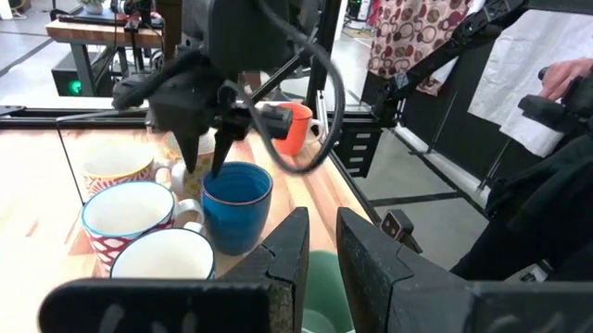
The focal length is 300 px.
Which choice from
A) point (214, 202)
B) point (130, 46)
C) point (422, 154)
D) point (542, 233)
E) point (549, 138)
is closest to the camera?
point (214, 202)

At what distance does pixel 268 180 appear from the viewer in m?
0.39

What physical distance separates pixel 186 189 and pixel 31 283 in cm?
22.5

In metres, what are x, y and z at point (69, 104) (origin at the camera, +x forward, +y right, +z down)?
(0.758, -0.582, -0.164)

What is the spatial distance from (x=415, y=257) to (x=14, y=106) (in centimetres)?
94.1

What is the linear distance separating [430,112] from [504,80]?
2.369 feet

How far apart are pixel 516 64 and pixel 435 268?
2521 mm

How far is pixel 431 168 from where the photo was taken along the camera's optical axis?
2.58 metres

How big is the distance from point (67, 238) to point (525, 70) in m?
2.50

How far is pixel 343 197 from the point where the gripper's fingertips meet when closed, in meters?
0.51

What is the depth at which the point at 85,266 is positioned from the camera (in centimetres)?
40.8

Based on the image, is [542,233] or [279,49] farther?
[542,233]

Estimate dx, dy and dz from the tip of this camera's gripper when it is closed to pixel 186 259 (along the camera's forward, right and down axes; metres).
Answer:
(0.164, -0.112, 0.064)

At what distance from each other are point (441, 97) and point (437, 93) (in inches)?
2.27

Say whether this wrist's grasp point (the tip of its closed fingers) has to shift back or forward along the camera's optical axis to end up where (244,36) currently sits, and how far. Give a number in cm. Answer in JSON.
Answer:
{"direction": "forward", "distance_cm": 10.2}

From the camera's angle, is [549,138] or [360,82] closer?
[549,138]

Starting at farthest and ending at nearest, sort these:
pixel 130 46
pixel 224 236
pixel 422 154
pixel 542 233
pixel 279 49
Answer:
1. pixel 422 154
2. pixel 130 46
3. pixel 542 233
4. pixel 224 236
5. pixel 279 49

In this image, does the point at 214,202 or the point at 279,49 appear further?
the point at 214,202

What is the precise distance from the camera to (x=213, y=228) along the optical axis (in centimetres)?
37.8

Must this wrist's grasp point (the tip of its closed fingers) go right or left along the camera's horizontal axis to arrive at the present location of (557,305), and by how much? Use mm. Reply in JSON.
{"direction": "right", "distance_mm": 21}

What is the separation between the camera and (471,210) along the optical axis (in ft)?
7.10

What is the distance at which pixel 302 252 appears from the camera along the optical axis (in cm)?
7.2

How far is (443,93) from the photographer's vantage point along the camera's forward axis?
8.497 feet

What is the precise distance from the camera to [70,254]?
1.378 ft

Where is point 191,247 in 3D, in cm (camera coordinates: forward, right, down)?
(28.0, -10.0, 7.3)

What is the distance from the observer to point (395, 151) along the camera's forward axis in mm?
2778

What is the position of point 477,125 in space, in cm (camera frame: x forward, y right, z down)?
(235.9, 141.8, -34.7)
